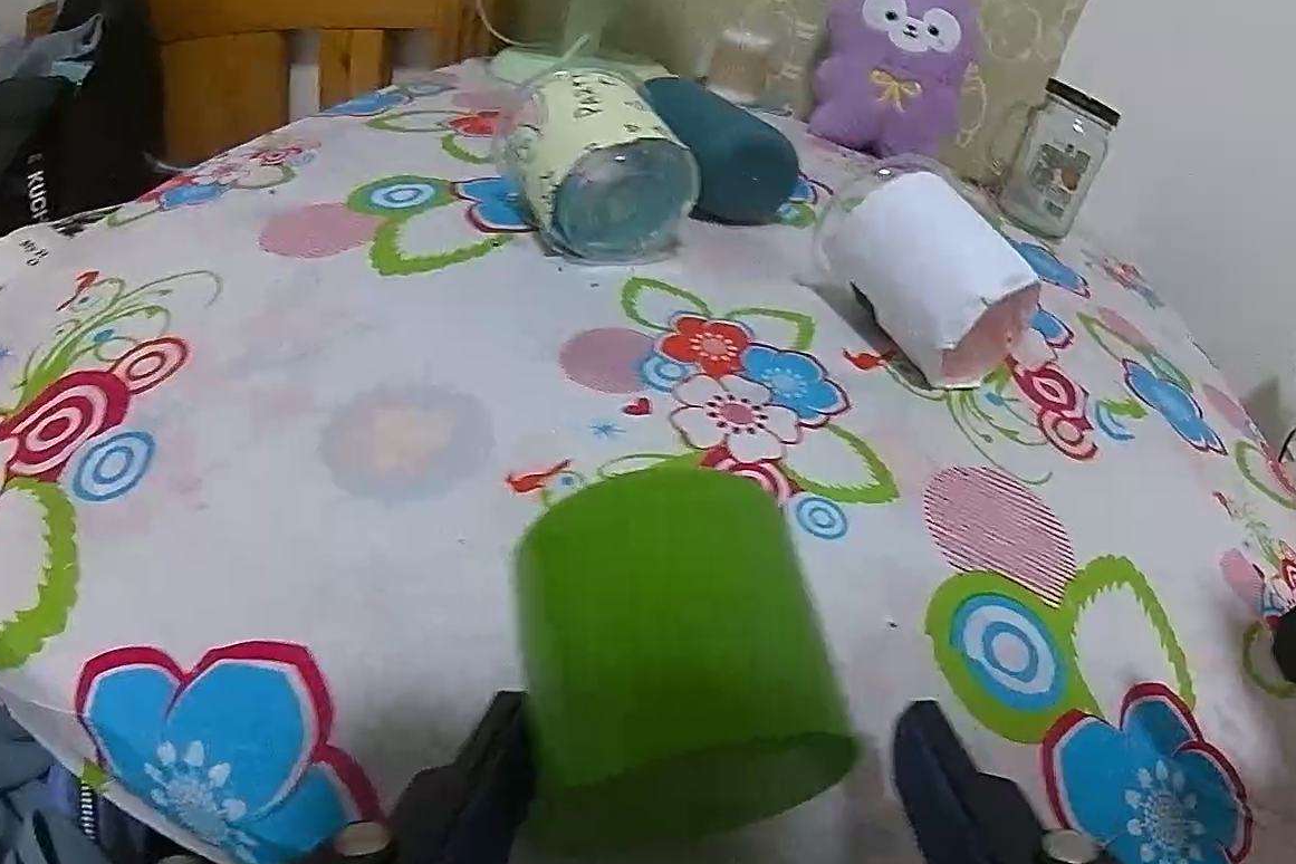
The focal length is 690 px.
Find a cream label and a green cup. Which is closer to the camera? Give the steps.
Cream label: at (584, 122), depth ≈ 22.3 cm
Green cup: at (674, 653), depth ≈ 9.4 cm
Comparison: 9.4 < 22.3
Answer: green cup
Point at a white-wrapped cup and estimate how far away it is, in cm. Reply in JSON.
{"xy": [937, 279], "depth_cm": 22.6}
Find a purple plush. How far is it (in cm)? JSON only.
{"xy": [892, 56], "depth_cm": 47.8}
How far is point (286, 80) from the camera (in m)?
0.600
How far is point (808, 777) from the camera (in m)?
0.105
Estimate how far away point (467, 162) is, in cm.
31.9
